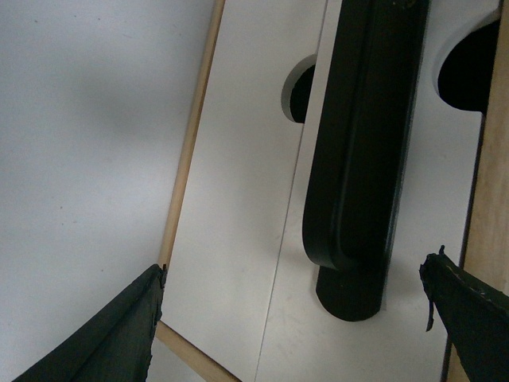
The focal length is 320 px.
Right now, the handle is 2.8 cm from the gripper tips.
